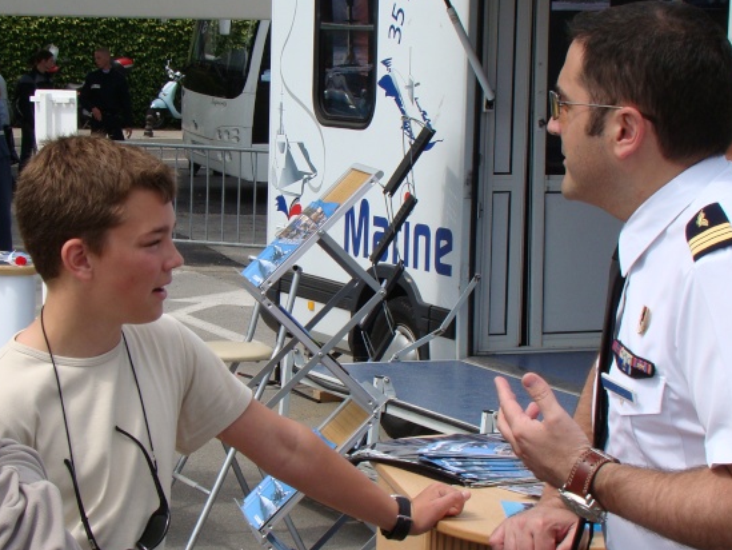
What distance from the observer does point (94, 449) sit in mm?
2035

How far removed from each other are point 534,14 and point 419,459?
349 centimetres

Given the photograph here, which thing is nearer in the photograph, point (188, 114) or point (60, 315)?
point (60, 315)

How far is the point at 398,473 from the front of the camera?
9.40 ft

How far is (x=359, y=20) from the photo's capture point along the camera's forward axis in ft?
21.2

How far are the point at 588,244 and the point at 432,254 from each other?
0.89 m

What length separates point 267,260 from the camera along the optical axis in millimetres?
4738

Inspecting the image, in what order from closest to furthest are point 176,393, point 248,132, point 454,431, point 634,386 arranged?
1. point 634,386
2. point 176,393
3. point 454,431
4. point 248,132

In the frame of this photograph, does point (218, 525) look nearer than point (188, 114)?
Yes

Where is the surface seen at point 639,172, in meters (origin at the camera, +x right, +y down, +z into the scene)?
(0.45, -0.17, 2.02)

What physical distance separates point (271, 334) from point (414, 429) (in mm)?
3870

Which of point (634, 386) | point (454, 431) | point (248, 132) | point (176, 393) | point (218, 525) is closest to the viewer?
point (634, 386)

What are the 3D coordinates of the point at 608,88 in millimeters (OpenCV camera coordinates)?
(401, -308, 2019)

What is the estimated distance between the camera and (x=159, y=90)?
27.6 m

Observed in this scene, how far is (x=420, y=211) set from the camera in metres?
5.94

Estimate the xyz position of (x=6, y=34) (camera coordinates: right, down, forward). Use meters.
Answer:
(-7.68, -5.13, 25.79)

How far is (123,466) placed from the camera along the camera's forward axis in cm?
206

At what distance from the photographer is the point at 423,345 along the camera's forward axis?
5.86 meters

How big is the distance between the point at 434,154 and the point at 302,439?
3.59 meters

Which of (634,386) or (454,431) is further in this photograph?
(454,431)

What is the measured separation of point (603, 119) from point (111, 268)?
0.88 m

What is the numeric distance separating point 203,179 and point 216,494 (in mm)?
12147

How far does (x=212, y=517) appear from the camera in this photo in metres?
5.58
